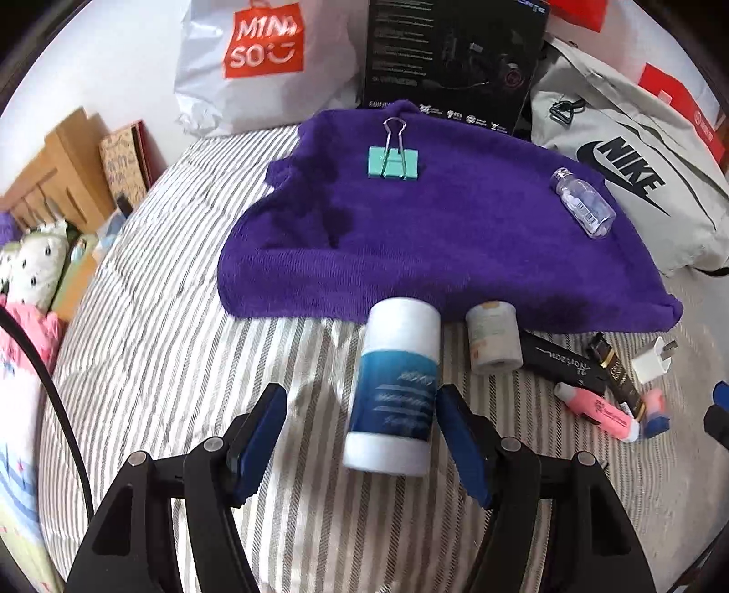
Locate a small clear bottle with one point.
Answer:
[583, 203]

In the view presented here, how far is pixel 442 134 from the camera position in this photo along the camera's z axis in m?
0.230

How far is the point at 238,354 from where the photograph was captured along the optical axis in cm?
14.3

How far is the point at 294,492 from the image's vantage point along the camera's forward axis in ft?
0.361

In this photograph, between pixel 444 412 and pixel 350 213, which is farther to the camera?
pixel 350 213

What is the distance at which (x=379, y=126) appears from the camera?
0.223 meters

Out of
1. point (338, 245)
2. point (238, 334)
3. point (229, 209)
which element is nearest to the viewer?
point (238, 334)

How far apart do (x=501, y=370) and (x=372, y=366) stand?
7.3 centimetres

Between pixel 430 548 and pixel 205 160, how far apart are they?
0.385 m

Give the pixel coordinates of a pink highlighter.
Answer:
(597, 411)

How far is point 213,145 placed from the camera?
0.867 ft

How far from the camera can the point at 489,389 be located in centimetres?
13.7

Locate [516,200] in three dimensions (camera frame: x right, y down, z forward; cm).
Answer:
(14.3, -10.6, 21.2)

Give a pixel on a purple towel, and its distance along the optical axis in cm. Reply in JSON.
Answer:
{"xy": [410, 228], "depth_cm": 18.3}

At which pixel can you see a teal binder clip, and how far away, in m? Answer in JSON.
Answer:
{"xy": [393, 161], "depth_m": 0.205}

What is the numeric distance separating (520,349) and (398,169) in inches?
6.62

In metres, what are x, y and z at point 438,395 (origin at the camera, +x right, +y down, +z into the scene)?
(0.032, 0.033, 0.111)

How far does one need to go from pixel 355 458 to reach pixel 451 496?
0.058 metres

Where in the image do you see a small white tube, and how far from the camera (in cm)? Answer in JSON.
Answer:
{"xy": [495, 338], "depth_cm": 12.5}

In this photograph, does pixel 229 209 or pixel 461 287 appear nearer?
pixel 461 287

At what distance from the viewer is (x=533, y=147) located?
0.220 meters

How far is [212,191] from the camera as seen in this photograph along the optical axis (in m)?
0.215

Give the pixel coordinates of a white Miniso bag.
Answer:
(264, 59)
